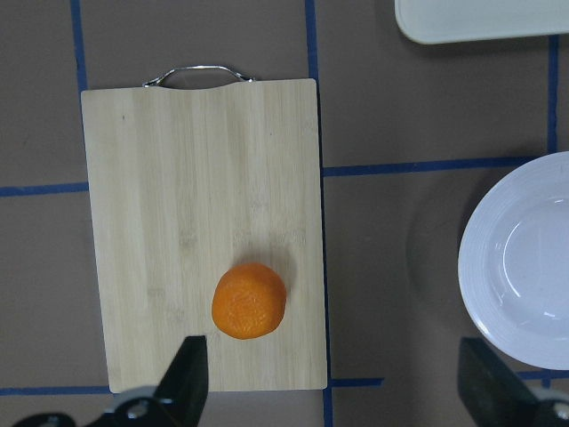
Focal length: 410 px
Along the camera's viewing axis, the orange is 37.3 cm out.
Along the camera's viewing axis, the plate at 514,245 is 42.6 cm out.
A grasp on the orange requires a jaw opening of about 6.8 cm.
